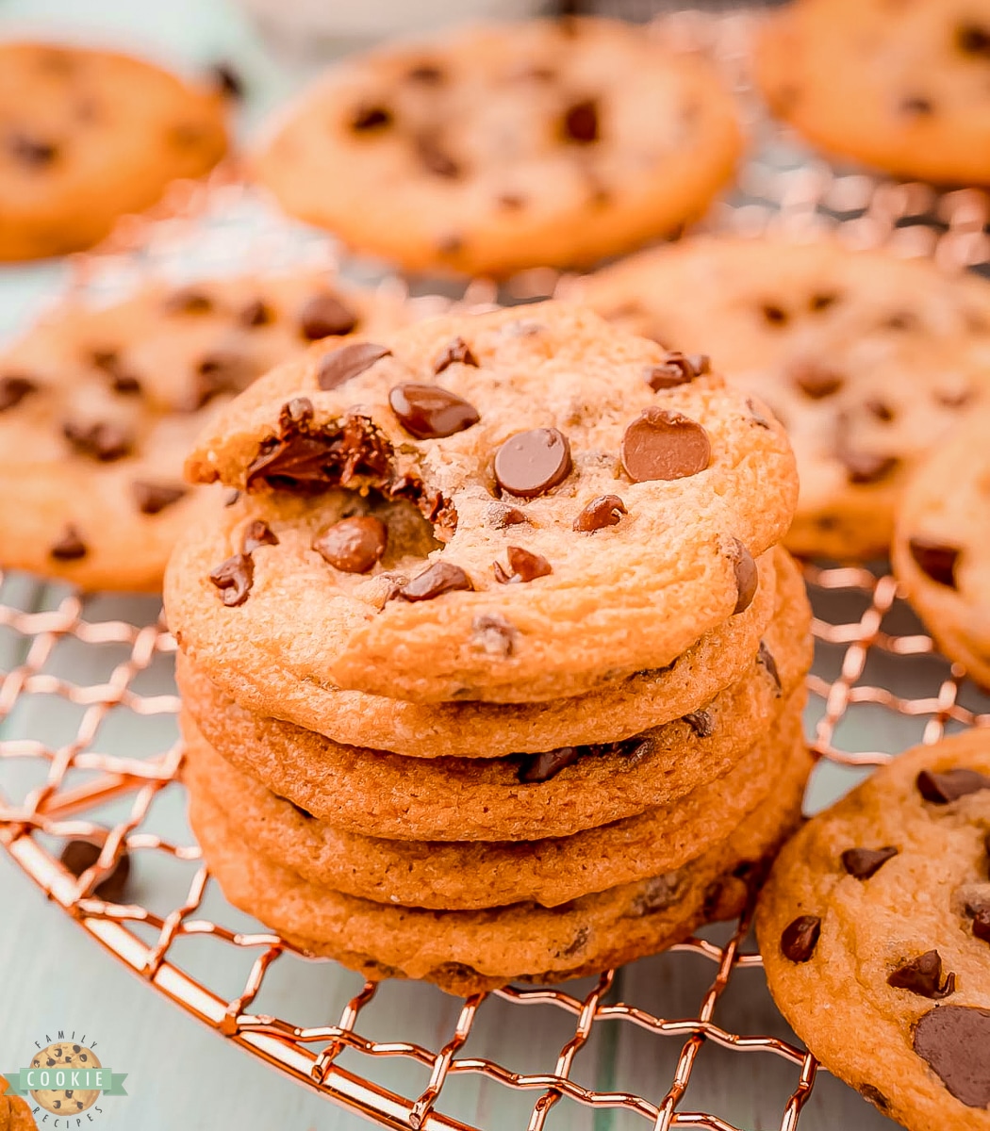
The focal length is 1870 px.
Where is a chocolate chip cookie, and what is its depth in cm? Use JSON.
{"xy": [516, 777], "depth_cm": 22.9}
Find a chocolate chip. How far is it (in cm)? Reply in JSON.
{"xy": [431, 411], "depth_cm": 24.1}
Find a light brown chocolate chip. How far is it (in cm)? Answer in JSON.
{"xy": [664, 447], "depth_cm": 23.5}
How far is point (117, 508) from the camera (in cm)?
31.4
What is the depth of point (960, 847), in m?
0.247
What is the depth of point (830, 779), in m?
0.297
